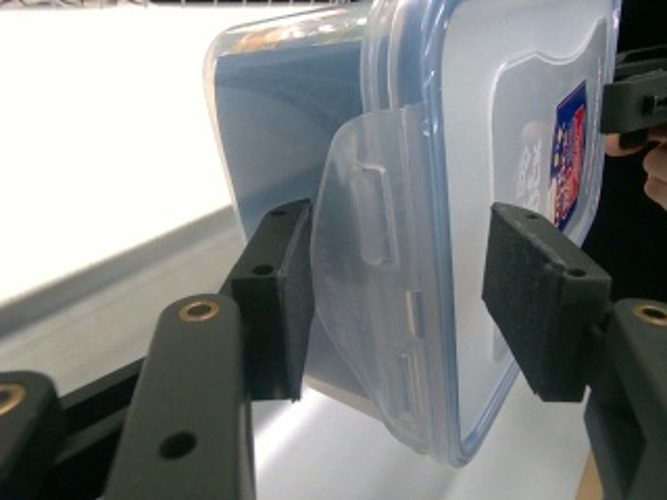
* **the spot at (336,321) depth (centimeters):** 14.4
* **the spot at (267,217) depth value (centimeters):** 10.8
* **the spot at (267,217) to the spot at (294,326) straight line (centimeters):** 3.0
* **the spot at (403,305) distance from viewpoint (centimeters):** 12.1
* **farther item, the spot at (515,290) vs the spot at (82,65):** spot at (82,65)
